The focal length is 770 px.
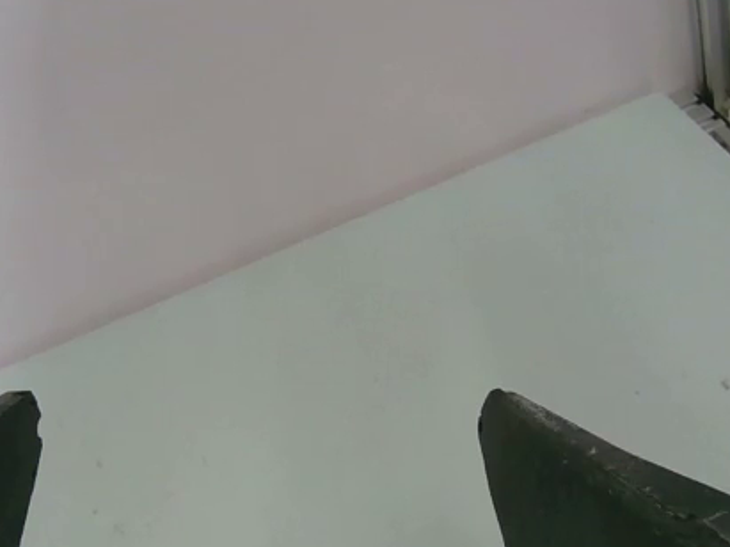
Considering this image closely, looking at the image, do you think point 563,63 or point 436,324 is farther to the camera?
point 563,63

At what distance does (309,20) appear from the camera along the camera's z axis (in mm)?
647

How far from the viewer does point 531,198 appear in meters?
0.693

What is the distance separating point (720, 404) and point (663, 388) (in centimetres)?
3.4

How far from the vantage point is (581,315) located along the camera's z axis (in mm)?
579

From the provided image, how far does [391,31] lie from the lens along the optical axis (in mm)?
666

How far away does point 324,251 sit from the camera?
0.741 meters

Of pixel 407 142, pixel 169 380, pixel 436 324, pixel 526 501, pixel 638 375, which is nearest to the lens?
pixel 526 501

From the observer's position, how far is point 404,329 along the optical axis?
2.064 feet

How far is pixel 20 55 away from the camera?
617 millimetres

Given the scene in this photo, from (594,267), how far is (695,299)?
78 mm

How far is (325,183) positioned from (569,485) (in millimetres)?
644

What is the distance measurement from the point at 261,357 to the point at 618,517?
58.2cm

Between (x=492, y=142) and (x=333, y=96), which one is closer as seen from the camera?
(x=333, y=96)

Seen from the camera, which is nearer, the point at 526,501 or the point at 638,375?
the point at 526,501

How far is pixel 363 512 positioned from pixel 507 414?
1.321 feet

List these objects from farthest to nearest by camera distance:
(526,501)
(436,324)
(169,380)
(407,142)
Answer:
(407,142), (169,380), (436,324), (526,501)

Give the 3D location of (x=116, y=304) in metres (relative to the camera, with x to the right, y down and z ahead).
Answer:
(-0.264, 0.032, 0.783)

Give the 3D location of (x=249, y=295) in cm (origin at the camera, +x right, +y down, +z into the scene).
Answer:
(-11.3, 2.2, 73.4)

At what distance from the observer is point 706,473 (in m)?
0.461

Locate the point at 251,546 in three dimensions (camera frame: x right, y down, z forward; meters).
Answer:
(-0.081, 0.193, 0.525)

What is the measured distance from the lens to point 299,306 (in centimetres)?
69.6

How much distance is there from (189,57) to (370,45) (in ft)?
0.507
